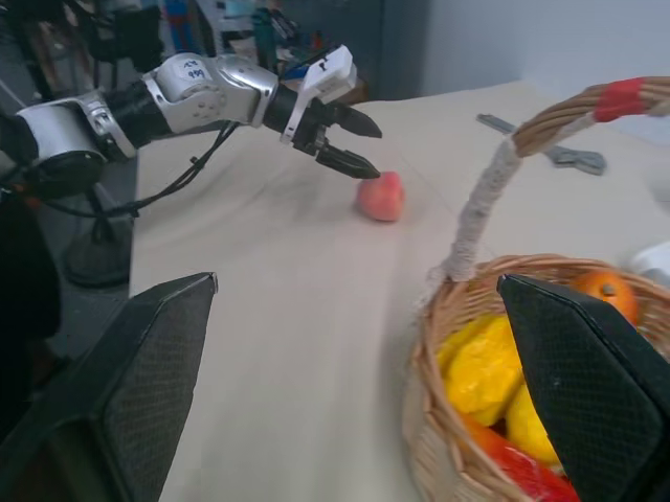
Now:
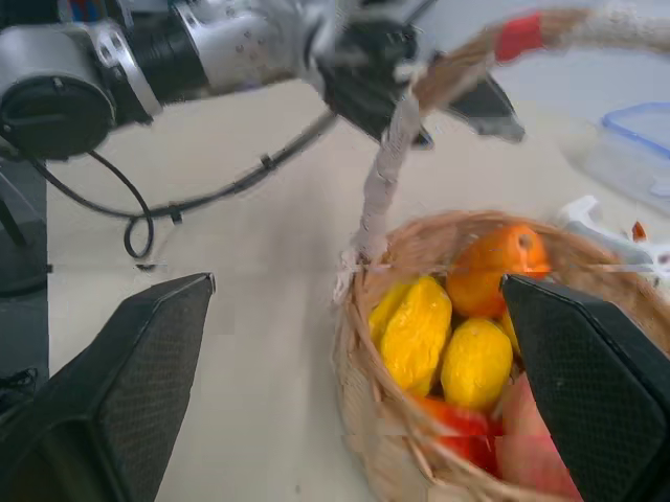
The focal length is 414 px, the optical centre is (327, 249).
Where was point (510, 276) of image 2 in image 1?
on the gripper
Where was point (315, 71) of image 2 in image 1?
moved
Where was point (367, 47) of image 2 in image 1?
moved
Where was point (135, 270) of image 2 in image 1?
hidden
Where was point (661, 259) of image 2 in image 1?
out of view
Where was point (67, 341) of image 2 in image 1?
hidden
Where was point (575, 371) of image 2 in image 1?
on the gripper
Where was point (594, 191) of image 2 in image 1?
out of view
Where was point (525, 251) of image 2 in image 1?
hidden
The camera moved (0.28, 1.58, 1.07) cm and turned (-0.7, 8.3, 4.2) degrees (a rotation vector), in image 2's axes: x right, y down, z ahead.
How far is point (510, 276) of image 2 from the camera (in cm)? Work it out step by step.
Match in image 1: it moves with the camera, so can't triangulate
Estimated depth: about 10.0 cm
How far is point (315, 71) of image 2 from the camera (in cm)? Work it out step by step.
Match in image 1: it moved, so can't triangulate
Estimated depth: about 26.5 cm
